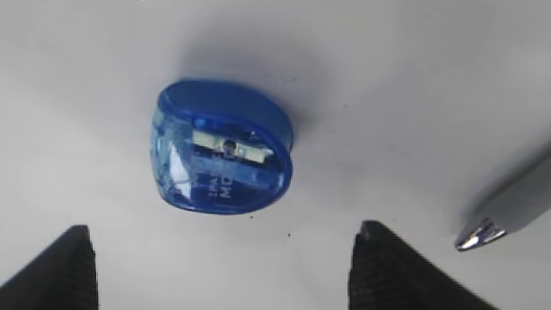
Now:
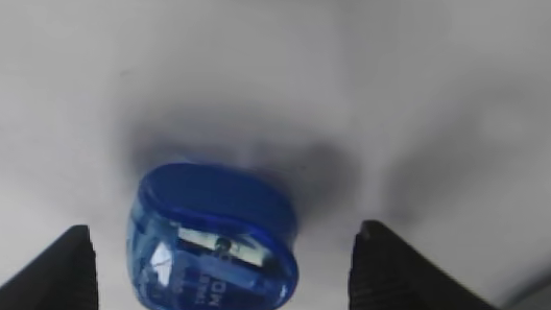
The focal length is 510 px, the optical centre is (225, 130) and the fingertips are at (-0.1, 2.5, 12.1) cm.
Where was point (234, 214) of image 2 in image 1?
[238, 115]
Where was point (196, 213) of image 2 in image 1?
[206, 114]
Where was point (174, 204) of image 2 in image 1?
[187, 106]
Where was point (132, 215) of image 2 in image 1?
[153, 124]
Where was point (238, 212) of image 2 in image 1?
[242, 114]
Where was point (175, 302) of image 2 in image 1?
[192, 195]
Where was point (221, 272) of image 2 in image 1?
[229, 170]
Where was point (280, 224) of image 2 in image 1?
[278, 128]
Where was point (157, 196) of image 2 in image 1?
[173, 102]
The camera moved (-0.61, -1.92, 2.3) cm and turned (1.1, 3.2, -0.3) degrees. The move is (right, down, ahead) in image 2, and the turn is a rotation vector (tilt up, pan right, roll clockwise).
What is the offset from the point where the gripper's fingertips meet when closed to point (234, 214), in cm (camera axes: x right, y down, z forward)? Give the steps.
In image 1: (238, 115)
Lens distortion: small
Corrected for the turn = (238, 115) rotated by (-1.1, -3.2, 0.3) degrees = (210, 125)
Parallax in y = 125 - 214 = -89 px
Pixels from centre = 125 - 130 = -5 px
Depth = (focal length * move down - pixels from centre * move ahead) / parallax = (510 * (-1.92) - (-5) * 2.3) / (-89) = (-979.2 - (-11.5)) / (-89) = -967.7 / (-89) = 10.9 cm
Right of the camera = (x - centre x) * depth / focal length = (234 - 225) * 10.9 / 510 = 0.2 cm
Down from the camera = (y - centre y) * depth / focal length = (214 - 130) * 10.9 / 510 = 1.8 cm
From the fingertips = (right, down, depth) - fingertips = (0.2, 1.8, 10.9) - (-0.1, 2.5, 12.1) = (0.3, -0.7, -1.2) cm
If I closed now, would that point be between the fingertips? maybe
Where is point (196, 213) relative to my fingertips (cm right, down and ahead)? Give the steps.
In image 1: (206, 114)
Lens distortion: small
Corrected for the turn = (206, 114) rotated by (-1.1, -3.2, 0.3) degrees = (177, 124)
Parallax in y = 124 - 213 = -89 px
Pixels from centre = 124 - 130 = -6 px
Depth = (focal length * move down - pixels from centre * move ahead) / parallax = (510 * (-1.92) - (-6) * 2.3) / (-89) = (-979.2 - (-13.8)) / (-89) = -965.4 / (-89) = 10.8 cm
Right of the camera = (x - centre x) * depth / focal length = (196 - 225) * 10.8 / 510 = -0.6 cm
Down from the camera = (y - centre y) * depth / focal length = (213 - 130) * 10.8 / 510 = 1.8 cm
From the fingertips = (right, down, depth) - fingertips = (-0.6, 1.8, 10.8) - (-0.1, 2.5, 12.1) = (-0.5, -0.7, -1.3) cm
If I closed now, would that point be between the fingertips? maybe
